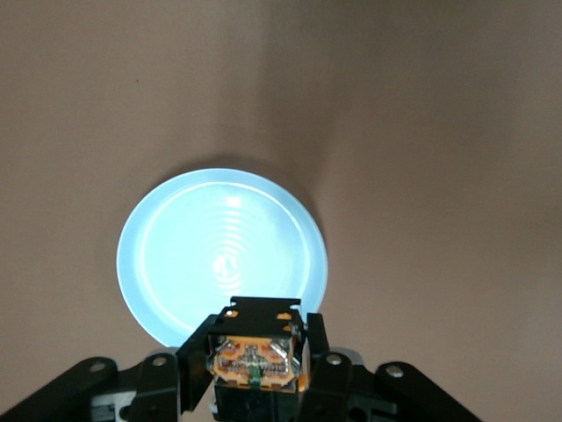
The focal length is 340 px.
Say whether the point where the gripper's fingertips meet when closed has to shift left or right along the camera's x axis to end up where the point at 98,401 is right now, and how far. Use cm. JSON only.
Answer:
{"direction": "left", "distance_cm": 4.3}

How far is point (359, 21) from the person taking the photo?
0.901ft

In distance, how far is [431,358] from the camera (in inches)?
13.94

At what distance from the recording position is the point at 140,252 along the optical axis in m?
0.305

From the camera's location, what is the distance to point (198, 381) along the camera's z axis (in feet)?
0.404

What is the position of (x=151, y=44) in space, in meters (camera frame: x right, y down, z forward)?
(-0.107, -0.138, 0.273)

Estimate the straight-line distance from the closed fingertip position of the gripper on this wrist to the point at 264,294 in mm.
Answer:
158

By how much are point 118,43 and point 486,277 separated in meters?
0.393

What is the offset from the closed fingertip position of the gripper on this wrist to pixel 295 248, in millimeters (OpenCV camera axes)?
(21, -32, 148)

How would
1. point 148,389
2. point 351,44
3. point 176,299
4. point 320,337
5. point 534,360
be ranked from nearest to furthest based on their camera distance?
point 148,389
point 320,337
point 351,44
point 176,299
point 534,360

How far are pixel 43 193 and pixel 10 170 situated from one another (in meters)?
0.032

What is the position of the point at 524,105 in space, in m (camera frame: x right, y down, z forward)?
(0.211, -0.096, 0.295)

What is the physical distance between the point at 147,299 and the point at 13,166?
162mm

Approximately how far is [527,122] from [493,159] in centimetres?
4.2

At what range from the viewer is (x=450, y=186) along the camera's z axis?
0.311 metres

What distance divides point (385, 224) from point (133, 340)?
0.271 m

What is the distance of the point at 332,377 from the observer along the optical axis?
0.105 meters

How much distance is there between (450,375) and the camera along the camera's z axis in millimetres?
360

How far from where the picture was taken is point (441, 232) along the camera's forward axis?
32.1cm

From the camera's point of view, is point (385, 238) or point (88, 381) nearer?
point (88, 381)

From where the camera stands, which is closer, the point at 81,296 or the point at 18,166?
the point at 18,166

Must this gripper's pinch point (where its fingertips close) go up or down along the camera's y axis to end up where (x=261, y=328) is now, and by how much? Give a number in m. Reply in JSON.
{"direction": "up", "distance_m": 0.020}

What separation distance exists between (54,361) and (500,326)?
456 millimetres

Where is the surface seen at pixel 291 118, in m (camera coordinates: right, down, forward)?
(0.007, -0.082, 0.291)

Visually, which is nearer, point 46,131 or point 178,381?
point 178,381

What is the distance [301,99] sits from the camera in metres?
0.288

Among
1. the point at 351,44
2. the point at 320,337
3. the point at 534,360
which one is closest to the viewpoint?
the point at 320,337
